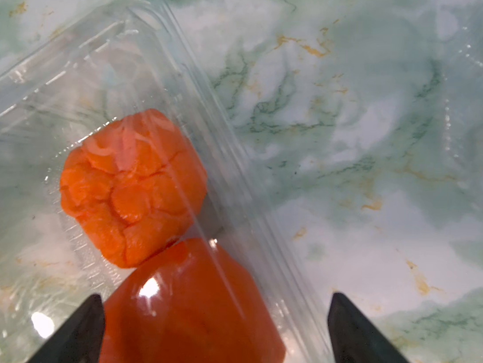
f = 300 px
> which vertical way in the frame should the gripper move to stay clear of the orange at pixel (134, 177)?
down
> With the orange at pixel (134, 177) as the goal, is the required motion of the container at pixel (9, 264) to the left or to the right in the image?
right
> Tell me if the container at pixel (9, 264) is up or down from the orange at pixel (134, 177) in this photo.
down
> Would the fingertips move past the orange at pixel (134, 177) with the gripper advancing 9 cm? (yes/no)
yes
